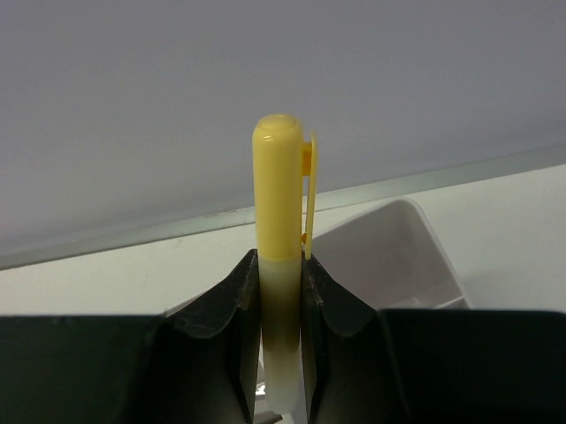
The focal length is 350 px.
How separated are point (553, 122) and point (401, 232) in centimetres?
21.2

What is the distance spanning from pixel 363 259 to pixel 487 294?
0.128 metres

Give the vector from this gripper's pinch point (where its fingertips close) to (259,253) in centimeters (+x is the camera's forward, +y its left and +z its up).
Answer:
(-3.9, 0.6, 0.7)

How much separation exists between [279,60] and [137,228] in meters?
0.293

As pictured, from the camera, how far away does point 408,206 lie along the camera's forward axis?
0.164 m

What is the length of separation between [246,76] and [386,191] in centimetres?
17.2

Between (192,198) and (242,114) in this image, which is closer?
(242,114)

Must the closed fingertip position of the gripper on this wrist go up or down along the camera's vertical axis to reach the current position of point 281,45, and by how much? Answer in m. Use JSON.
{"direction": "up", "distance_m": 0.130}

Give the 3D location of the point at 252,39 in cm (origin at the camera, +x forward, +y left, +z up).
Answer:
(22.6, 1.8, 11.2)

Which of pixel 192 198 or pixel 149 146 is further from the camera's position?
pixel 192 198

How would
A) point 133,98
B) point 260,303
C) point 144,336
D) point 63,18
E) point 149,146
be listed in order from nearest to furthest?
point 144,336 < point 260,303 < point 63,18 < point 133,98 < point 149,146

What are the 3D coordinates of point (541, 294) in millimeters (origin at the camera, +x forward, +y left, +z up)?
(237, -180, -58)

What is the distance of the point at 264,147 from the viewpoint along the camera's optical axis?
9.0 cm

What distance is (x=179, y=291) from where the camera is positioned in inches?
13.91

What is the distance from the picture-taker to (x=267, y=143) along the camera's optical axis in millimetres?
89

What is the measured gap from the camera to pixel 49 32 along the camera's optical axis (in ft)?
0.729

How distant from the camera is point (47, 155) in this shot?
32.9cm

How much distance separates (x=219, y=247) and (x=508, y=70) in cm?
28.9

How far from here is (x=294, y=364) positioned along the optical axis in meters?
0.127

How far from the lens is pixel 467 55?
23.3 cm

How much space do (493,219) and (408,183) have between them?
8.1cm

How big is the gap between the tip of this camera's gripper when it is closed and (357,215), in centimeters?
4.6

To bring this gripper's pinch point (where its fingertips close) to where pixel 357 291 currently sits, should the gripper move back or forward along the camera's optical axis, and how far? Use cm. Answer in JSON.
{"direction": "forward", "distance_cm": 5.9}

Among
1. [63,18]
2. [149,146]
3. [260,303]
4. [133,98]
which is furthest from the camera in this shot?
[149,146]

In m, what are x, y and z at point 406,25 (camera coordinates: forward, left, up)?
(0.216, -0.079, 0.116)

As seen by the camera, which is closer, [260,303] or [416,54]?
[260,303]

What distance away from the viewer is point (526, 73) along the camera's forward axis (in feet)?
0.805
